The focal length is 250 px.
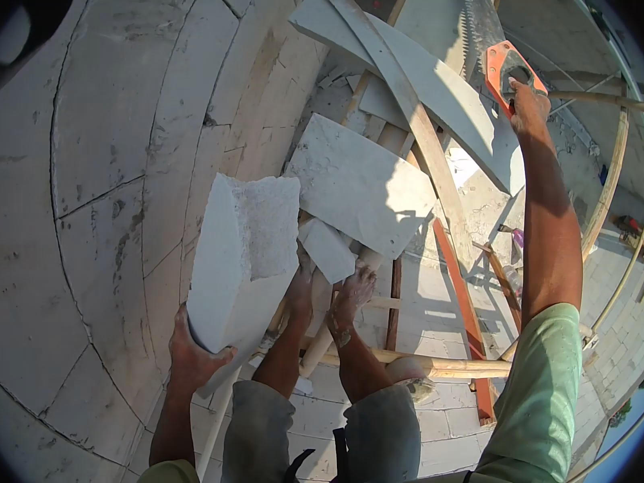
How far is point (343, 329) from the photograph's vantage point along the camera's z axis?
1.990 feet

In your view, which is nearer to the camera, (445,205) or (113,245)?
(113,245)

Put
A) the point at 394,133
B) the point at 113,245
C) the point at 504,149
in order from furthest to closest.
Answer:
the point at 394,133, the point at 504,149, the point at 113,245

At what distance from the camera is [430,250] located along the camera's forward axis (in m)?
2.634

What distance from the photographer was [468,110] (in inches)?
13.92

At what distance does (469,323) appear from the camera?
1.436 meters

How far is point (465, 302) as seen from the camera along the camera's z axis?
156.7 centimetres

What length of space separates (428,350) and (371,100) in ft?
5.149

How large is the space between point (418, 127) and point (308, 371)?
94.1 cm

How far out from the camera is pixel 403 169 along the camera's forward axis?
1.490 feet

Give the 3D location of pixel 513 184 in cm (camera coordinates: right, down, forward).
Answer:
(38.8, -11.5, 37.8)

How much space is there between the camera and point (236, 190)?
0.242 m

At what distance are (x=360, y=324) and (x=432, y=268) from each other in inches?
60.10

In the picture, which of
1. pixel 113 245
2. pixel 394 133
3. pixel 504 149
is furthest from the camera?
pixel 394 133

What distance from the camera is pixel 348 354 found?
0.539m

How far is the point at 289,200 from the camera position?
393mm

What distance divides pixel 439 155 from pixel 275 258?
13.31 inches

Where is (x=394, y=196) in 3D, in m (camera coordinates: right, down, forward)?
(0.146, -0.091, 0.479)

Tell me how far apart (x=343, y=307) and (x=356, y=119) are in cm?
47.4

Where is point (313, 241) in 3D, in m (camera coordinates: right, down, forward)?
(-0.021, 0.000, 0.573)

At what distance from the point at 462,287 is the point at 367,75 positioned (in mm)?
1731
